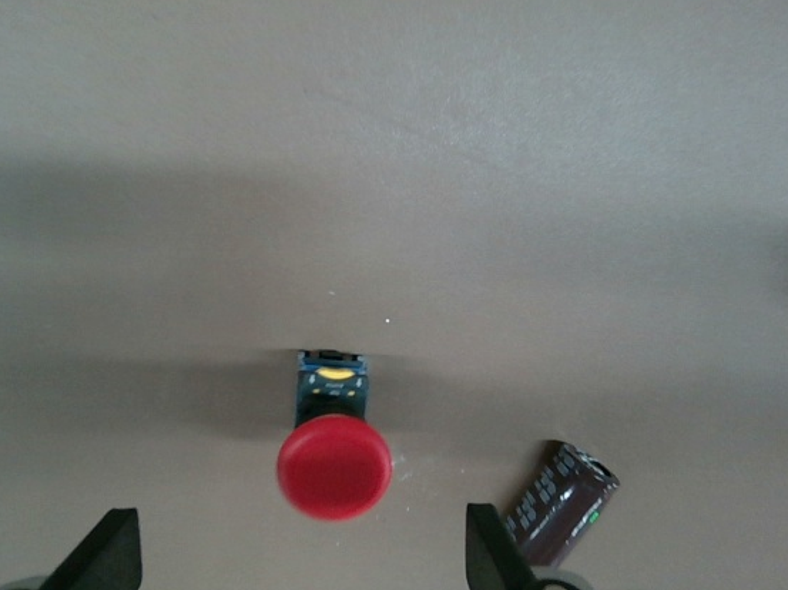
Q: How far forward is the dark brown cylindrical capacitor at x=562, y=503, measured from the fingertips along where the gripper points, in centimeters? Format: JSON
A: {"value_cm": 8.8}
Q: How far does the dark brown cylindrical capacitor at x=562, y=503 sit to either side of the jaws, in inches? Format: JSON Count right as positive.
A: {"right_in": 4.4}
